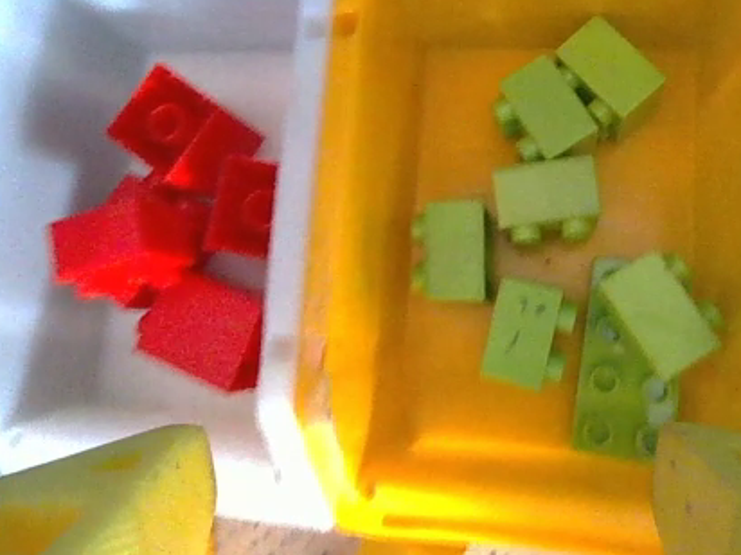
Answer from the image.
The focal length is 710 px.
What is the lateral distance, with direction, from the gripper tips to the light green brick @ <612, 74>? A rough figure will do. About 6 cm right.
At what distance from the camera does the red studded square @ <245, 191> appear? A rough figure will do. 23 cm.
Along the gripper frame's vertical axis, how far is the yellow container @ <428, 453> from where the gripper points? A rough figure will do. The gripper should go 10 cm down.
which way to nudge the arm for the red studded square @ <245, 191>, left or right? Confirmed: left.
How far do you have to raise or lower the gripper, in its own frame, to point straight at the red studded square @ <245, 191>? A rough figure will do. The gripper should go 3 cm down.
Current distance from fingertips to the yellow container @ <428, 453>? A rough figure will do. 14 cm, roughly.
